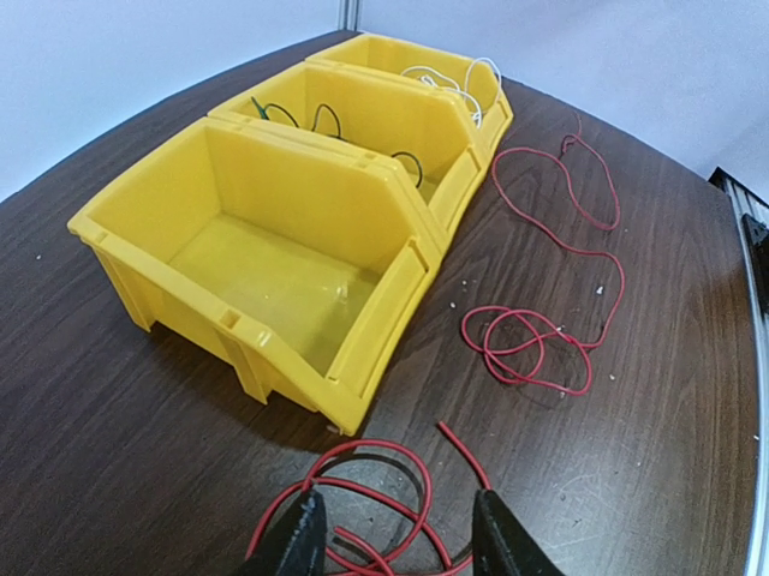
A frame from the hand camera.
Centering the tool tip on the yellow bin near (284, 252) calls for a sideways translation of 7.8 centimeters to the left.
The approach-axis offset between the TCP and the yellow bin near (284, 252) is 19.2 centimeters.
